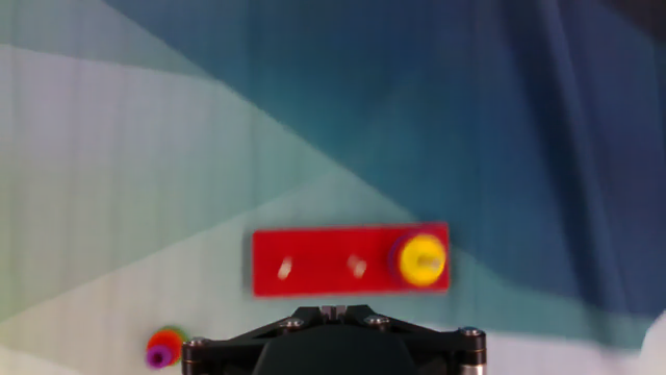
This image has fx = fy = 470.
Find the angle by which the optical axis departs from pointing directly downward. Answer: roughly 5°
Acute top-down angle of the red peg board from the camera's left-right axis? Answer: roughly 1°
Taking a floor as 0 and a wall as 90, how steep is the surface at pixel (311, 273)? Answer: roughly 0°
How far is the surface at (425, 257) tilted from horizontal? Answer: roughly 6°
